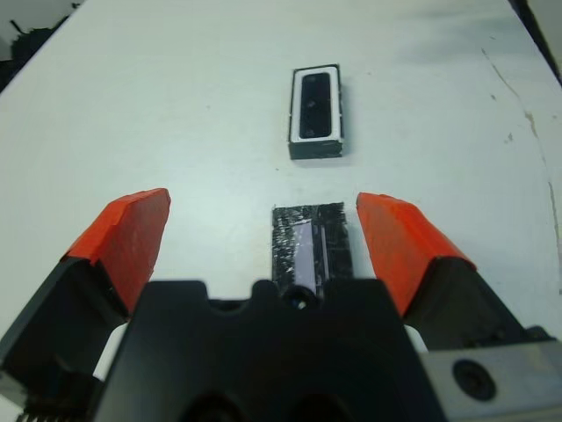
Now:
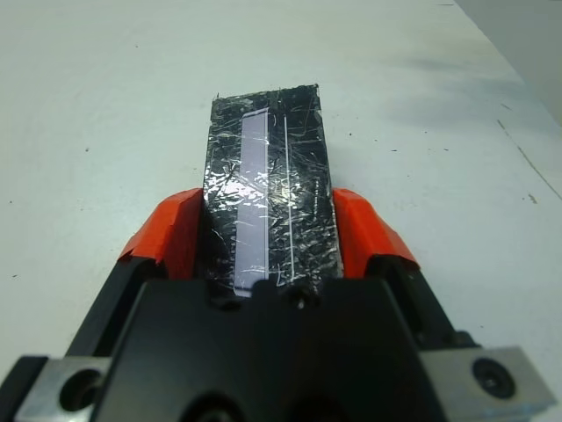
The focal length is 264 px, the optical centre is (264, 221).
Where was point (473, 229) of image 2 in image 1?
[441, 121]
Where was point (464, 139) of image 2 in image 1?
[451, 67]
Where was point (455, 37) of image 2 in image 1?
out of view
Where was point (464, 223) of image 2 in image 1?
[435, 119]
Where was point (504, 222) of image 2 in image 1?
[465, 115]
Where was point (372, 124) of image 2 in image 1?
[383, 67]
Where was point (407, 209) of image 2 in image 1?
[399, 116]
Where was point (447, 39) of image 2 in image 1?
out of view
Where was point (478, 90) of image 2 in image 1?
[473, 28]
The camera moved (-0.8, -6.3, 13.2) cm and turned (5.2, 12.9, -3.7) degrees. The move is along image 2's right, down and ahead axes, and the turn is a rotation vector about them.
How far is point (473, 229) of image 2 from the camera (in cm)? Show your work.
In image 1: (441, 121)
Lens distortion: small
Without the rotation = (441, 121) rotated by (-5.2, -12.9, 3.7) degrees = (366, 165)
Shift in x = 366 - 473 = -107 px
Pixels from centre = 366 - 264 = 102 px
Depth = (focal length * move right - pixels from centre * move ahead) / shift = (264 * (-0.8) - 102 * 13.2) / (-107) = (-211.2 - 1346.4) / (-107) = -1557.6 / (-107) = 14.6 cm
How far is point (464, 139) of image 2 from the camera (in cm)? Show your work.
In image 1: (451, 67)
Lens distortion: small
Without the rotation = (451, 67) rotated by (-5.2, -12.9, 3.7) degrees = (374, 122)
Shift in x = 374 - 464 = -90 px
Pixels from centre = 374 - 264 = 110 px
Depth = (focal length * move right - pixels from centre * move ahead) / shift = (264 * (-0.8) - 110 * 13.2) / (-90) = (-211.2 - 1452) / (-90) = -1663.2 / (-90) = 18.5 cm
